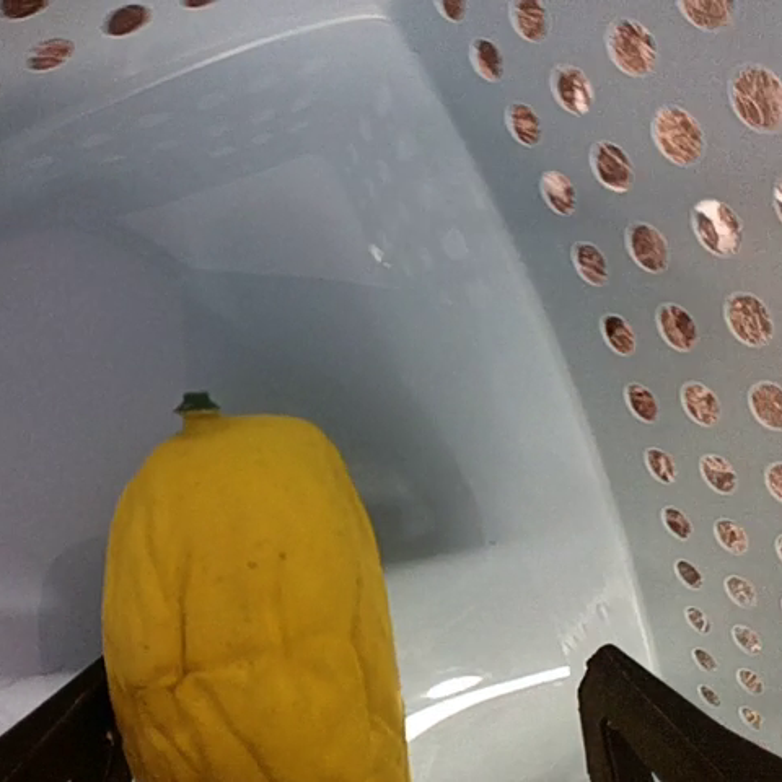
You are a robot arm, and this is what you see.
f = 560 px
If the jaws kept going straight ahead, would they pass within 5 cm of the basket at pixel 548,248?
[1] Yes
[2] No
2
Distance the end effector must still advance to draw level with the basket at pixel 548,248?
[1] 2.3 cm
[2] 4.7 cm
2
